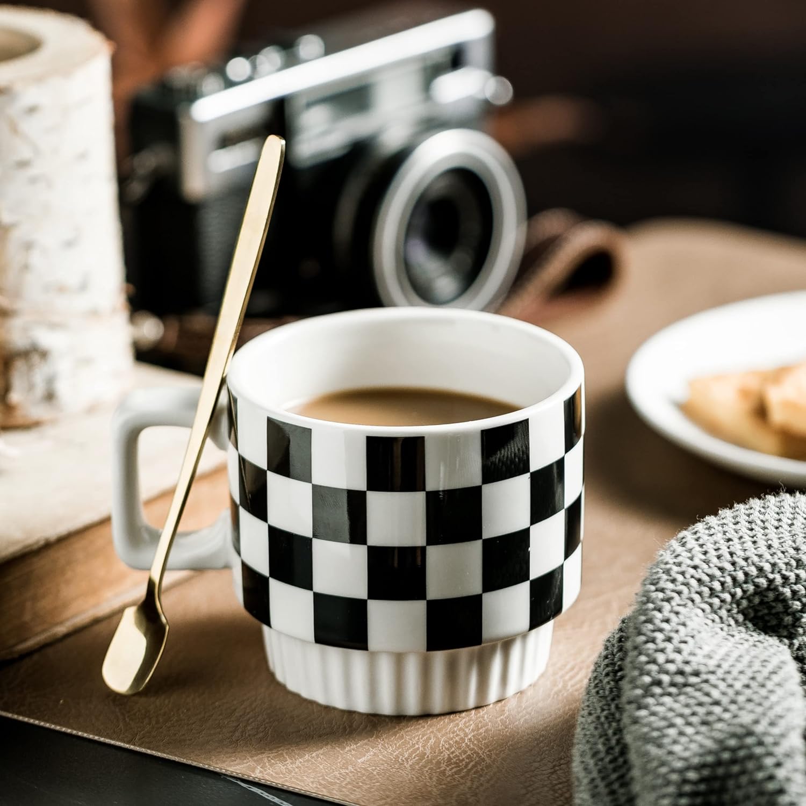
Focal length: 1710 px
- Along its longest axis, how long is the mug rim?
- approximately 3.1 inches
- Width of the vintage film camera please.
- approximately 5.2 inches
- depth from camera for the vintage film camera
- approximately 24.2 inches
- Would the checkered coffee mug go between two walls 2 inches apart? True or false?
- false
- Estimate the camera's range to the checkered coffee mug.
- approximately 13.7 inches
